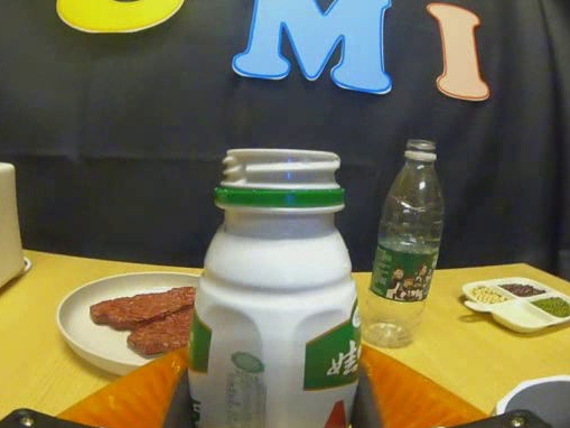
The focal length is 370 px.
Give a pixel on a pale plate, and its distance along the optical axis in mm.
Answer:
[91,334], 273 mm

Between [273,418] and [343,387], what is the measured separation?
0.024 meters

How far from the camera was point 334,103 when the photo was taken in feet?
2.167

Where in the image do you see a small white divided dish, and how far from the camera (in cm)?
(523, 304), 39.3 cm

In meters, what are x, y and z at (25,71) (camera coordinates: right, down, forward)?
(-0.481, -0.298, 0.504)

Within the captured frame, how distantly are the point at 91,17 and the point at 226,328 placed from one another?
0.715 metres

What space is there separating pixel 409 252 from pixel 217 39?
0.547 m

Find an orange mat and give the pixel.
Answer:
(416,401)

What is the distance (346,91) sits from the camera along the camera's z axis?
662 millimetres

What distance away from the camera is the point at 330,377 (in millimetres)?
97

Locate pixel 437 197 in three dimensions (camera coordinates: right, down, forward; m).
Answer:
(0.135, -0.016, 0.305)

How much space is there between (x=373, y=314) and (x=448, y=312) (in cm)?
15.3

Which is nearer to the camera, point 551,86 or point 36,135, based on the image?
point 36,135

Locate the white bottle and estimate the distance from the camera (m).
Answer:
(273, 345), 0.091 m

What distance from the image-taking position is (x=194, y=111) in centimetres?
60.4

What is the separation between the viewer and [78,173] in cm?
57.2

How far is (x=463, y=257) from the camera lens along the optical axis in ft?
2.572

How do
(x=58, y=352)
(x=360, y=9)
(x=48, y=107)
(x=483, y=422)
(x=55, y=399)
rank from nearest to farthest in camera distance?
(x=483, y=422), (x=55, y=399), (x=58, y=352), (x=48, y=107), (x=360, y=9)

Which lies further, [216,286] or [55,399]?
[55,399]

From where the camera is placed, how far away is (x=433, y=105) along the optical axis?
2.325 feet

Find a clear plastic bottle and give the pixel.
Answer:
[405,244]

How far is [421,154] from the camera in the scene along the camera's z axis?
0.301m
